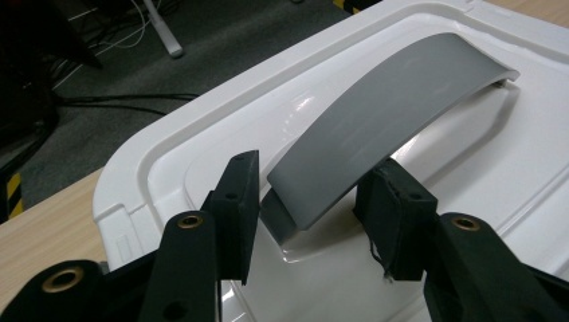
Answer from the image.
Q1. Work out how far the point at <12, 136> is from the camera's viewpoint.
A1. 125.9 centimeters or so.

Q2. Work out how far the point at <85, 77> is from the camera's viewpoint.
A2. 151.4 centimeters or so.

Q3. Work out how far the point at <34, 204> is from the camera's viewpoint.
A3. 109.4 centimeters or so.

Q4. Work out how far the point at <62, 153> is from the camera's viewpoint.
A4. 123.1 centimeters or so.

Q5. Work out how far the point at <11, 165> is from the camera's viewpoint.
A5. 119.5 centimeters or so.

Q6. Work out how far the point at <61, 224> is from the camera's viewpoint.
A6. 27.9 centimeters or so.

